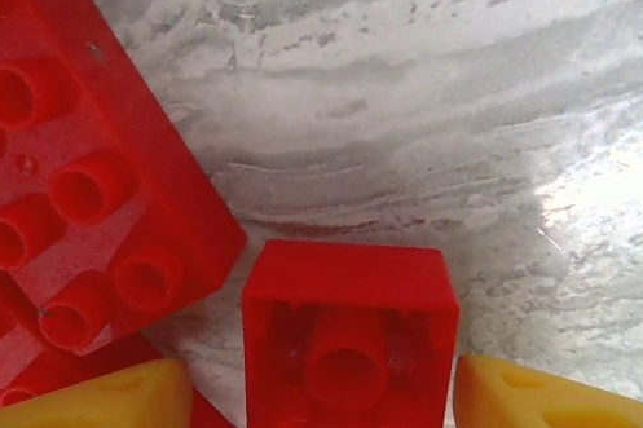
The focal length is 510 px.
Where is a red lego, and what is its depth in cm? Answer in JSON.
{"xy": [351, 323], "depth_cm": 7.5}
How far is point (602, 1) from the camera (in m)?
0.08
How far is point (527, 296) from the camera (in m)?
0.10
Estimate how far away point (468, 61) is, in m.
0.08
